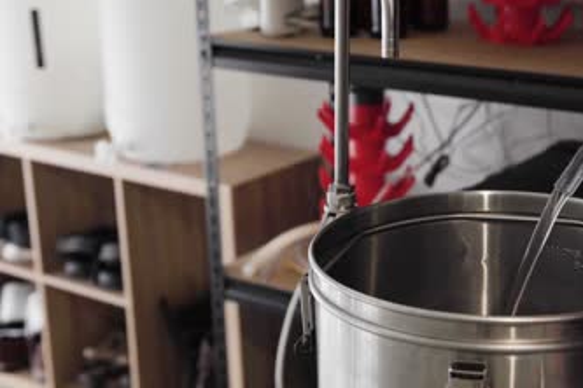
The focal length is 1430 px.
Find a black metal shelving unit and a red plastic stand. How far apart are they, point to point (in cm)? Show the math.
Black metal shelving unit: at (449, 88), depth ≈ 213.9 cm
Red plastic stand: at (370, 151), depth ≈ 249.0 cm
Offset in the image plane ≈ 15.8 cm
Depth offset = 249.0 − 213.9 = 35.1 cm
Distance = √(offset in the image plane² + depth offset²) = √(15.8² + 35.1²) = 38.5 cm
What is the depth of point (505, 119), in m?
2.738
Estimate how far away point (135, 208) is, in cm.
307.2
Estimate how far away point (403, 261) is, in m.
1.719
